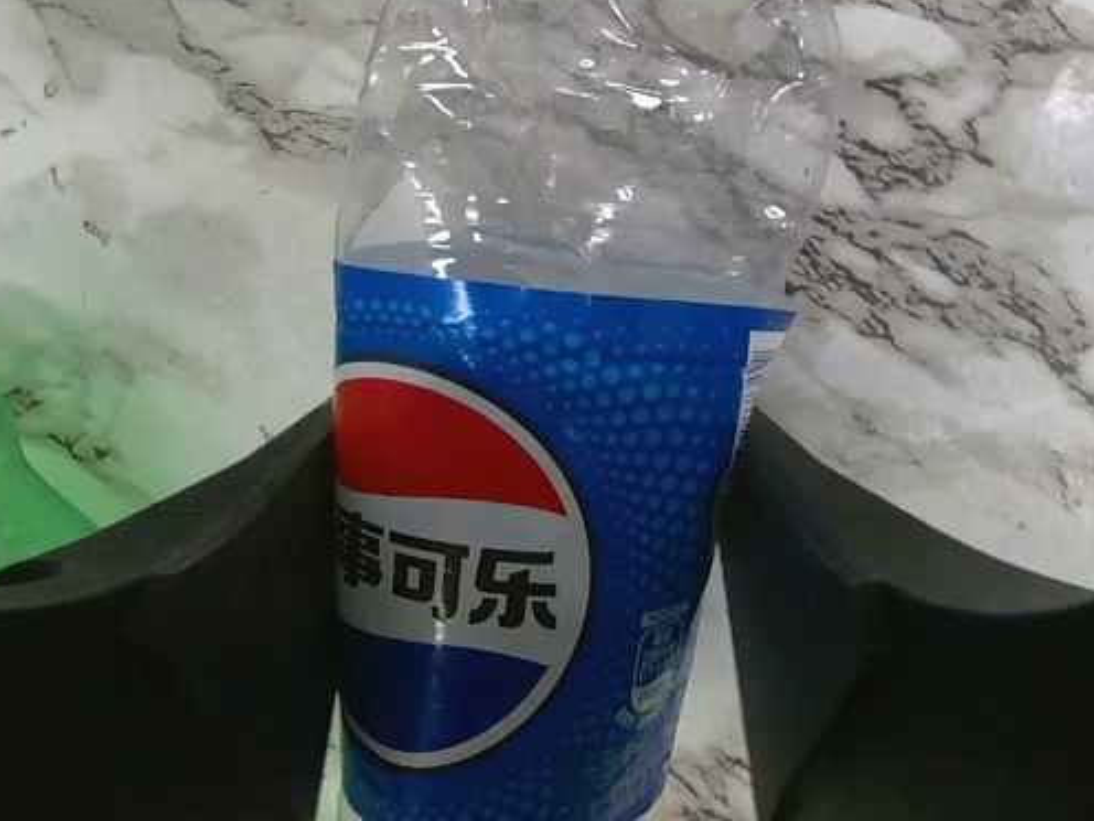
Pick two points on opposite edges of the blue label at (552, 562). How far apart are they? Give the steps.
Actual size: about 5.0 cm
Edge pixels: (339, 540), (705, 579)
Size in pixels = sqrt((705 - 339)^2 + (579 - 540)^2) = 368 px
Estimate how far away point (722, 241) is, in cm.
14.5
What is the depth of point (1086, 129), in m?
0.133
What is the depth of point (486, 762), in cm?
11.1
